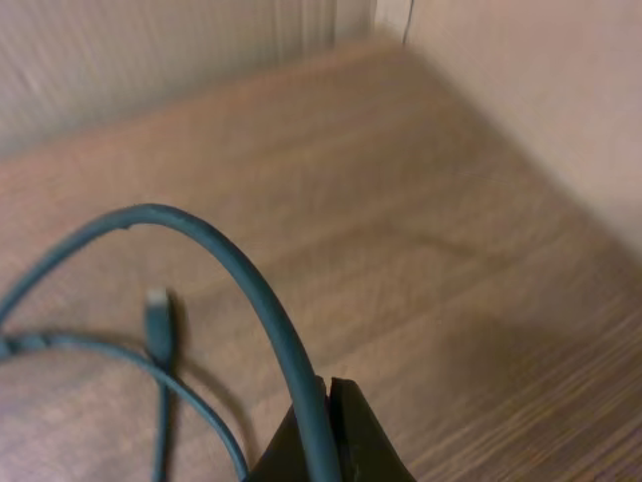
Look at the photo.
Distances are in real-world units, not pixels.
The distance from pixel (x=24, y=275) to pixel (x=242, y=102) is 5.6in.
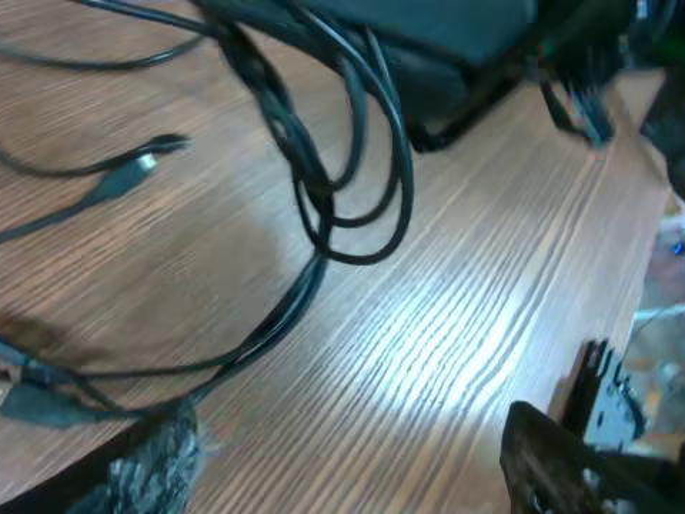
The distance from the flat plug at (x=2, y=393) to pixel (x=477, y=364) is 12.0in.
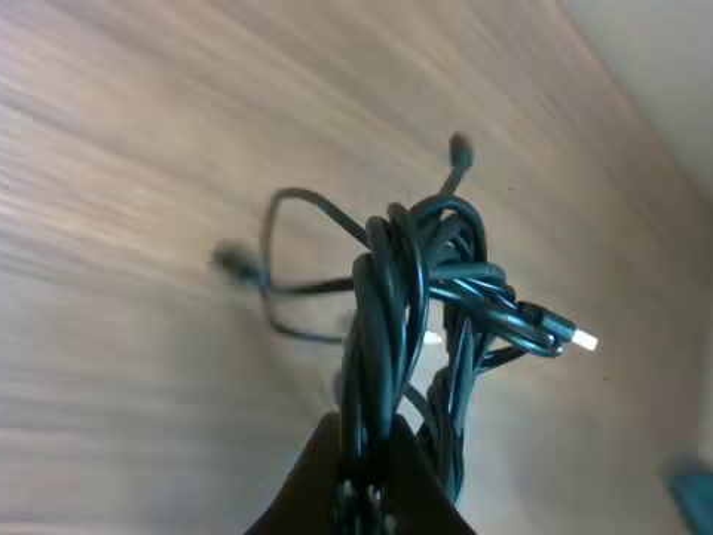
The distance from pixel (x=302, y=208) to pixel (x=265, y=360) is 3.7in.
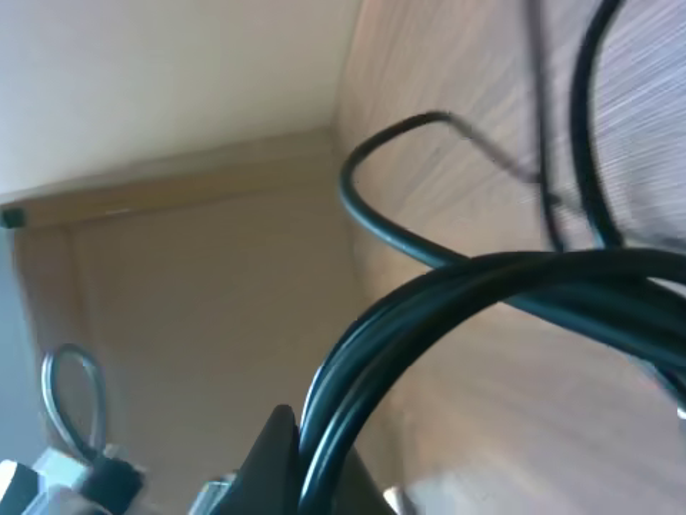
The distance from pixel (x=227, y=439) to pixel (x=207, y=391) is 4.3in.
